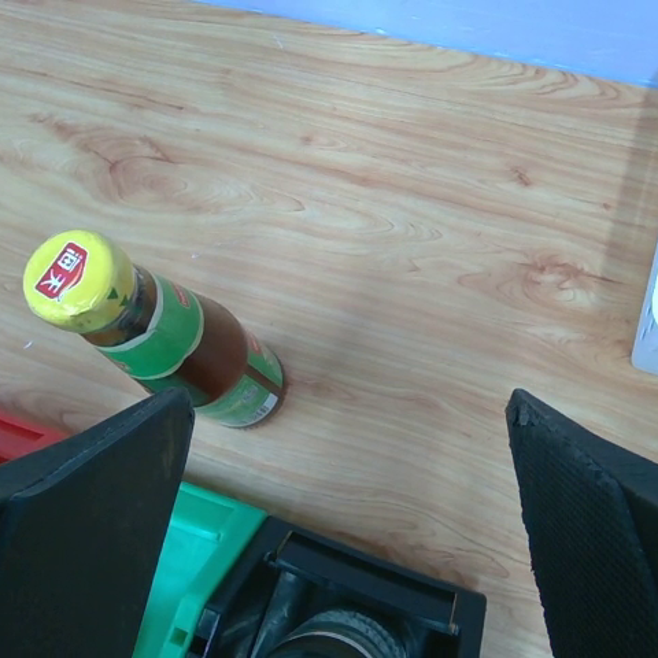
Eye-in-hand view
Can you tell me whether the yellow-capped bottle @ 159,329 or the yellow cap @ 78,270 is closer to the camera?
Between the yellow-capped bottle @ 159,329 and the yellow cap @ 78,270, the one more in the foreground is the yellow cap.
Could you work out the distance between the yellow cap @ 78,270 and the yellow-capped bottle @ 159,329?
The distance from the yellow cap @ 78,270 to the yellow-capped bottle @ 159,329 is 4.0 centimetres.
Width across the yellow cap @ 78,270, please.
The true width of the yellow cap @ 78,270 is 3.4 centimetres.
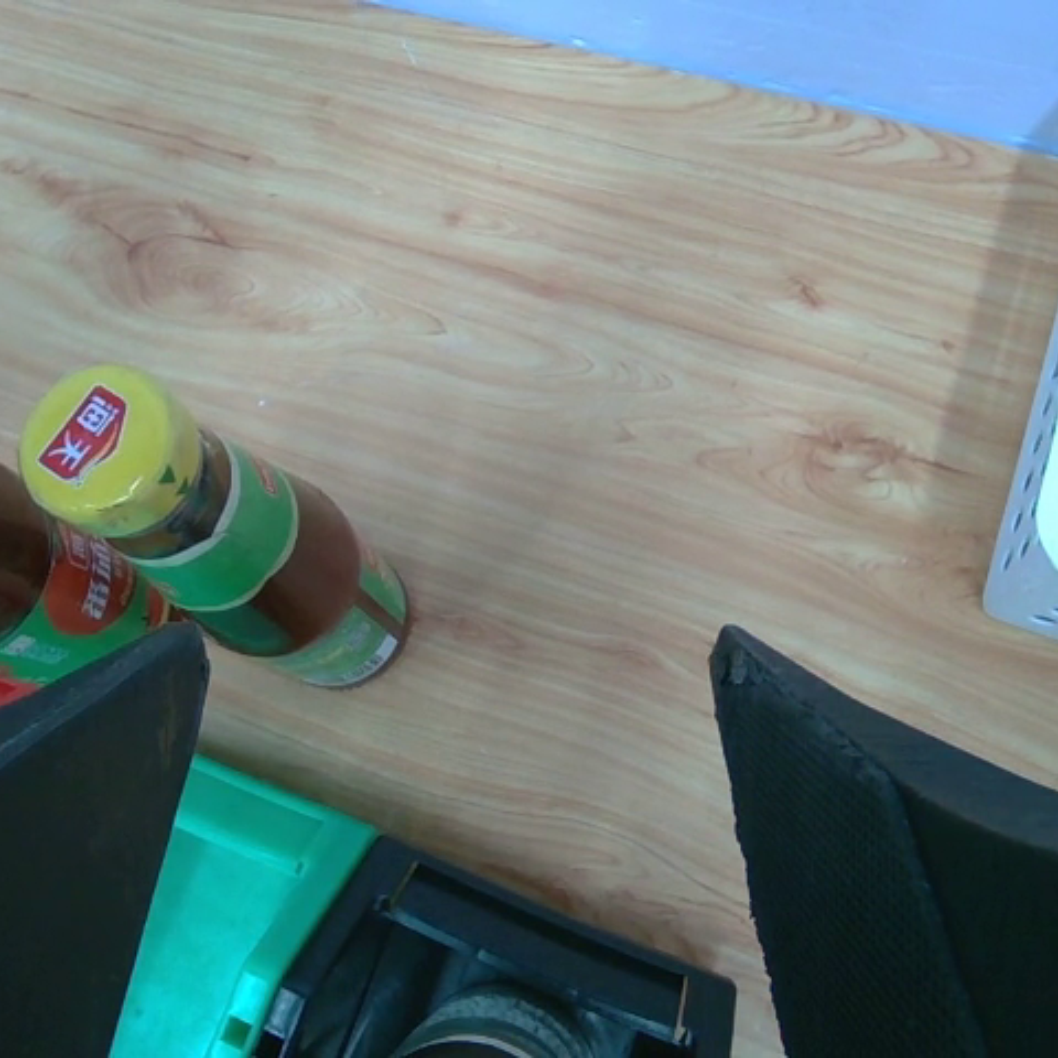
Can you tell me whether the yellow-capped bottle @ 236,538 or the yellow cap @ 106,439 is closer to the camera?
Between the yellow-capped bottle @ 236,538 and the yellow cap @ 106,439, the one more in the foreground is the yellow cap.
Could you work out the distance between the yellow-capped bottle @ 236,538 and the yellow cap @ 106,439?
The distance from the yellow-capped bottle @ 236,538 to the yellow cap @ 106,439 is 4.2 centimetres.
